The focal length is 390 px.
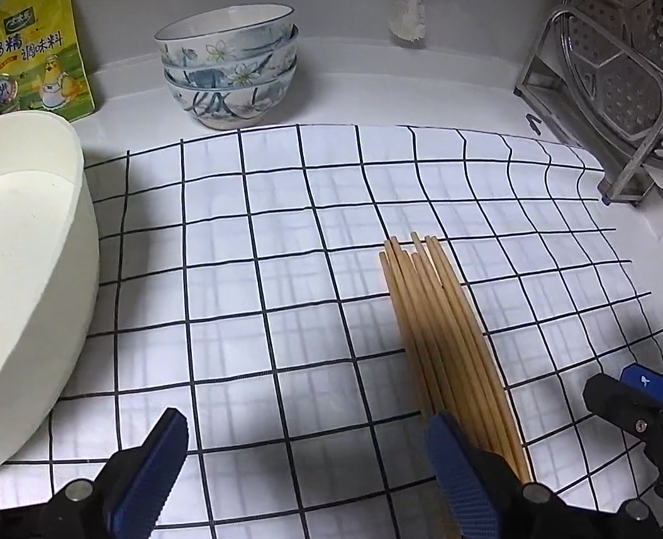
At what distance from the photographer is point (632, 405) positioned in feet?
0.381

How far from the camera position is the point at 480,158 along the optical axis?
31.9cm

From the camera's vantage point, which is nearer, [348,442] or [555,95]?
[348,442]

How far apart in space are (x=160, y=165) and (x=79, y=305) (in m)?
0.145

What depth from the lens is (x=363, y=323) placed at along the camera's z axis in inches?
9.17

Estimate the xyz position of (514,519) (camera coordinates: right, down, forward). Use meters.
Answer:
(0.041, 0.052, 0.063)

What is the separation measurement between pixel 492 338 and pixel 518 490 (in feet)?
0.592

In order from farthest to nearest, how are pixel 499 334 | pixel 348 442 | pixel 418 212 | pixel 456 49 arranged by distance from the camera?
pixel 456 49 > pixel 418 212 > pixel 499 334 > pixel 348 442

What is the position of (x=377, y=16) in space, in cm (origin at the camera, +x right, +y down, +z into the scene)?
(5.6, -29.0, 36.9)

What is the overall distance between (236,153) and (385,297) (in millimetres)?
159

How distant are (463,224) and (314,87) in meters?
0.223

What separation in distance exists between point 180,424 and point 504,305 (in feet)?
0.751

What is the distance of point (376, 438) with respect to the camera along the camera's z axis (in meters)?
0.194

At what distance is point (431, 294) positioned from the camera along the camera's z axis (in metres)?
0.247

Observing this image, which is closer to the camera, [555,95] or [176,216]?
[176,216]

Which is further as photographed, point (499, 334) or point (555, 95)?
point (555, 95)

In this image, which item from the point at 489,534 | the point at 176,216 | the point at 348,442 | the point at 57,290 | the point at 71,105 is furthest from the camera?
the point at 71,105

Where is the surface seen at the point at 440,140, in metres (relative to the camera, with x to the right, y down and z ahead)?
(0.094, -0.112, 0.311)

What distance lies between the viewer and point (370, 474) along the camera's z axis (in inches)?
7.17

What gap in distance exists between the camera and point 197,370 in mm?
203

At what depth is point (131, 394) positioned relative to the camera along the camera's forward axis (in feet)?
0.618

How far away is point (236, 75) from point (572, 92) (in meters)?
0.388

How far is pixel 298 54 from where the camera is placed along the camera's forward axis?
385 mm
